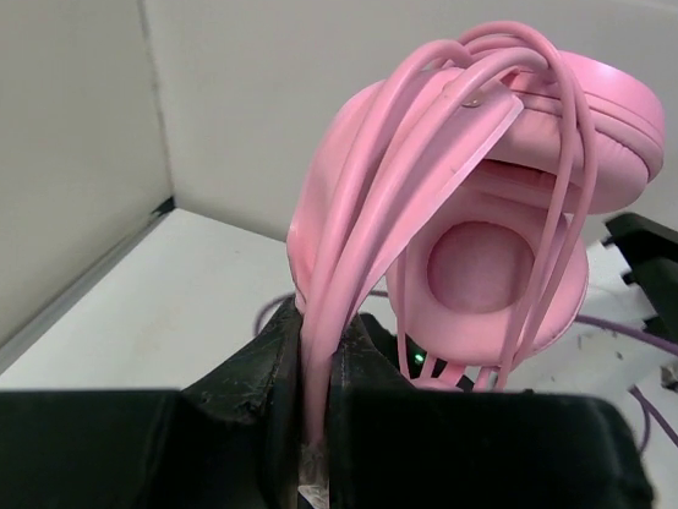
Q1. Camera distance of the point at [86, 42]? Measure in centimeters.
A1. 70.2

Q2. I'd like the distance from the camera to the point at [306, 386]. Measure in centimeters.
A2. 10.4

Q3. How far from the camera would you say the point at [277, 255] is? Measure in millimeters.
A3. 959

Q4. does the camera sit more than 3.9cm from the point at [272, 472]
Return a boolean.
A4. true

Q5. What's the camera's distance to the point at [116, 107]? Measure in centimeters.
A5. 80.4

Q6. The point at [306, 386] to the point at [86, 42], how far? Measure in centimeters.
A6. 77.8

